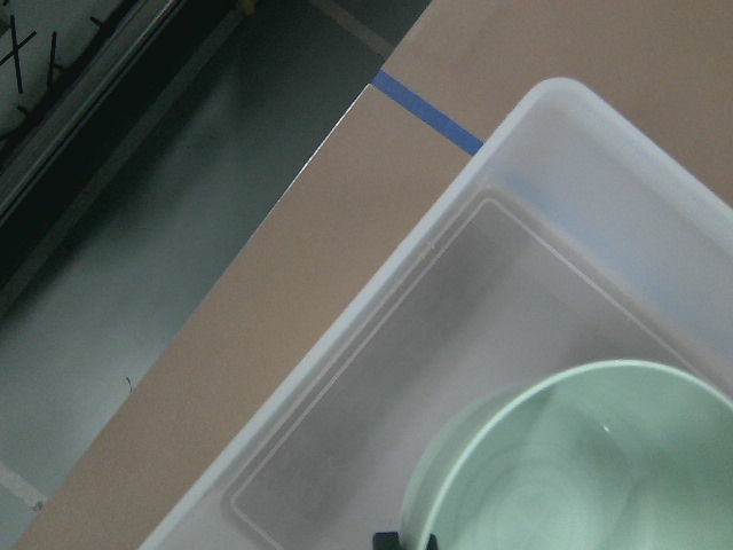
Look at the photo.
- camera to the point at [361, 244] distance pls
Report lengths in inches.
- 11.0 inches.
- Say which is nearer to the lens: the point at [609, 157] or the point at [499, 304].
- The point at [609, 157].
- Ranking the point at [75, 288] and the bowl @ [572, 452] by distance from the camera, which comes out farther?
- The point at [75, 288].
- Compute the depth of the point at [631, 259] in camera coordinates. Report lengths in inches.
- 10.7 inches.
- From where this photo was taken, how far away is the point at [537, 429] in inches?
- 8.9 inches.
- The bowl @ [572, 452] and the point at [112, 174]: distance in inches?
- 42.2 inches.
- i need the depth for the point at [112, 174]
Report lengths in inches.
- 42.2 inches.
